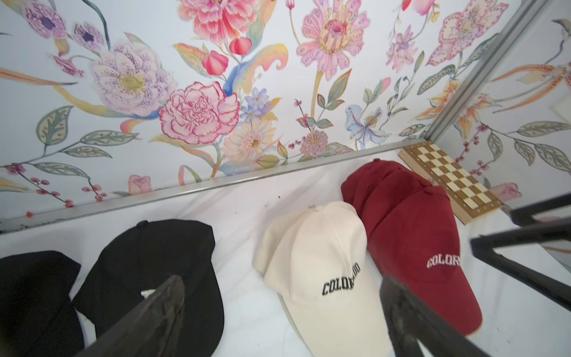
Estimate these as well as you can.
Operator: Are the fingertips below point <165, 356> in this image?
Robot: no
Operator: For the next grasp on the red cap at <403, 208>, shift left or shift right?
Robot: right
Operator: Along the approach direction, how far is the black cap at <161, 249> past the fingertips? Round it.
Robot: ~16 centimetres
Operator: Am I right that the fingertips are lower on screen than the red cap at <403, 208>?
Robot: yes
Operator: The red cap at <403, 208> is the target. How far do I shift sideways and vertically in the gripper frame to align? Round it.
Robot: right by 22 centimetres, down by 13 centimetres
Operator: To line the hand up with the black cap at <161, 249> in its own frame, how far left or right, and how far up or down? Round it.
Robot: left by 18 centimetres, down by 14 centimetres
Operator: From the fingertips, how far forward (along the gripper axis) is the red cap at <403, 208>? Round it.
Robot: ~23 centimetres
